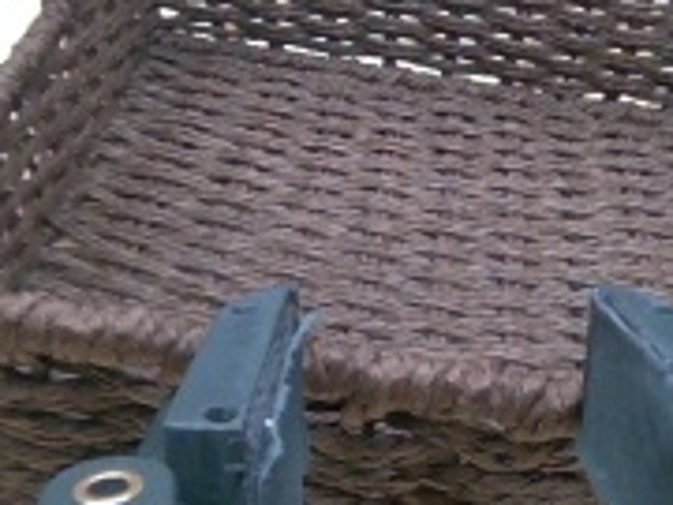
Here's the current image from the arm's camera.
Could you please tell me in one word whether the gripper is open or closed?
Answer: Open
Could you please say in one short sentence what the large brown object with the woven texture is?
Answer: It is a woven basket.
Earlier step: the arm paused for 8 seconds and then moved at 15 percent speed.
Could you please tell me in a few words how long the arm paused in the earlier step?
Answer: 8 seconds
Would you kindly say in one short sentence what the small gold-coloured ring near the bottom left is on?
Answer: The ring is on the blue-green gripper.
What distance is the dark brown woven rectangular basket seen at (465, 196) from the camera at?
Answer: 31.4 cm
